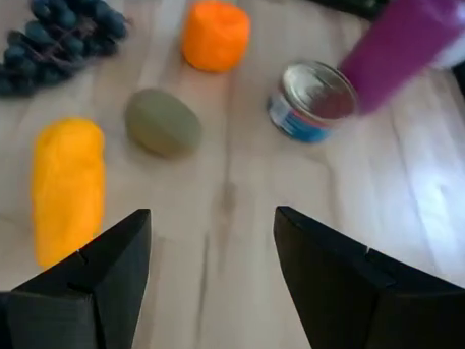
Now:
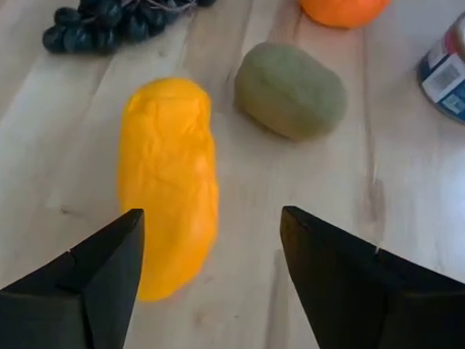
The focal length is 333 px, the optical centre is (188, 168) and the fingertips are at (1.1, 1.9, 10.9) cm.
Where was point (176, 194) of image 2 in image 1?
[69, 201]
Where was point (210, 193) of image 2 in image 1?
[95, 199]
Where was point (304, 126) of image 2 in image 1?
[173, 149]
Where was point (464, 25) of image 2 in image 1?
[288, 74]
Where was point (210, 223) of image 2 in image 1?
[93, 219]
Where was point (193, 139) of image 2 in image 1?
[84, 162]
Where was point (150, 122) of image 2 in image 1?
[53, 152]
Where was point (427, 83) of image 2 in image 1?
[271, 112]
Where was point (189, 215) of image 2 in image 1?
[77, 214]
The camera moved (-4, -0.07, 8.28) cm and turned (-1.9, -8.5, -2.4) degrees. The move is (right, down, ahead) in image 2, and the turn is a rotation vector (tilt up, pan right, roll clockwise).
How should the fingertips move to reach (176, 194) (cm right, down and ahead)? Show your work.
Same point in image 1: (69, 201)
Lens distortion: small
Corrected for the turn = (69, 201) rotated by (1.9, 8.5, 2.4) degrees = (122, 185)
Disparity in x = 122 - 176 = -54 px
Pixels from centre = 122 - 188 = -66 px
Depth = (focal length × move right - pixels from centre × move ahead) / disparity = (333 × (-4) - (-66) × 8.28) / (-54) = (-1332 - (-546.48)) / (-54) = -785.52 / (-54) = 14.5 cm
Right of the camera = (x - centre x) × depth / focal length = (176 - 188) × 14.5 / 333 = -0.5 cm
Down from the camera = (y - centre y) × depth / focal length = (194 - 168) × 14.5 / 333 = 1.1 cm
Offset = (right, down, depth) - fingertips = (-0.5, 1.1, 14.5) - (1.1, 1.9, 10.9) = (-1.6, -0.8, 3.6) cm
Would the fingertips close on that exact spot? no
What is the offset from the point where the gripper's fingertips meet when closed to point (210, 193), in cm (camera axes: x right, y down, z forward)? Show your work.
Same point in image 1: (95, 199)
Lens distortion: small
Corrected for the turn = (95, 199) rotated by (1.9, 8.5, 2.4) degrees = (146, 184)
Disparity in x = 146 - 210 = -64 px
Pixels from centre = 146 - 188 = -42 px
Depth = (focal length × move right - pixels from centre × move ahead) / disparity = (333 × (-4) - (-42) × 8.28) / (-64) = (-1332 - (-347.76)) / (-64) = -984.24 / (-64) = 15.4 cm
Right of the camera = (x - centre x) × depth / focal length = (210 - 188) × 15.4 / 333 = 1.0 cm
Down from the camera = (y - centre y) × depth / focal length = (193 - 168) × 15.4 / 333 = 1.2 cm
Offset = (right, down, depth) - fingertips = (1.0, 1.2, 15.4) - (1.1, 1.9, 10.9) = (-0.1, -0.7, 4.5) cm
Would the fingertips close on that exact spot? no
